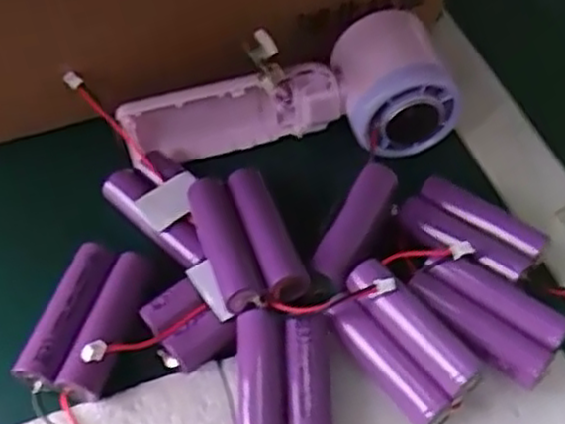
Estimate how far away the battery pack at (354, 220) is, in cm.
31.9
